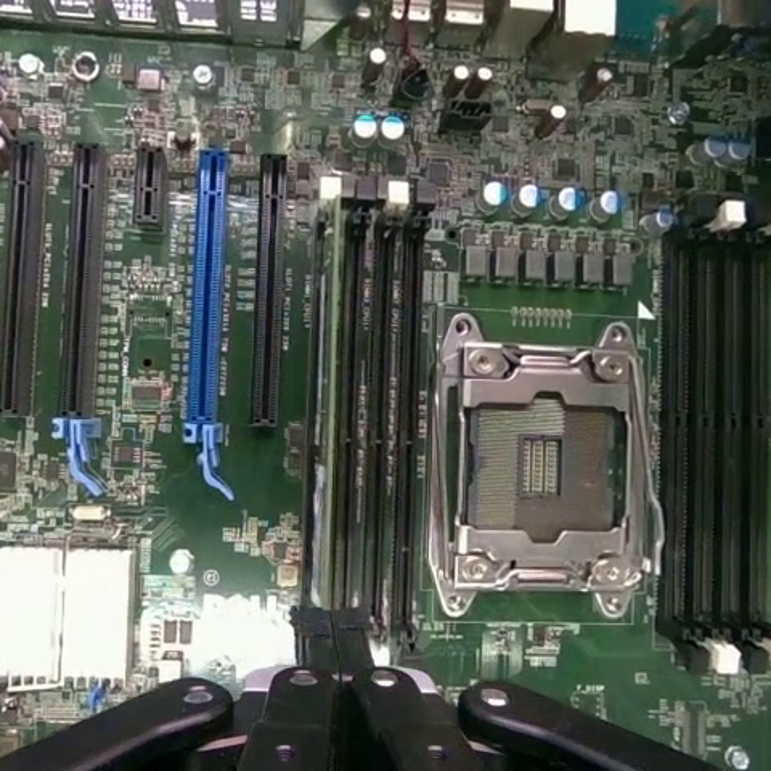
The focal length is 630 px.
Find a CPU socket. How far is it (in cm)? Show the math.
Location: (542, 482)
Endpoints: (544, 589), (547, 347)
Apparent size = √((547 − 544)² + (589 − 347)²) = 242 px
Physical size ≈ 8.3 cm
Distance = focal length × physical size ÷ apparent size = 630 × 8.3 ÷ 242 = 21.6 cm
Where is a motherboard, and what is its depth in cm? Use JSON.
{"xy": [265, 330], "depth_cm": 21.5}
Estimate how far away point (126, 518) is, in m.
0.21
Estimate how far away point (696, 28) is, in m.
0.21
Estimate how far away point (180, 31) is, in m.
0.22
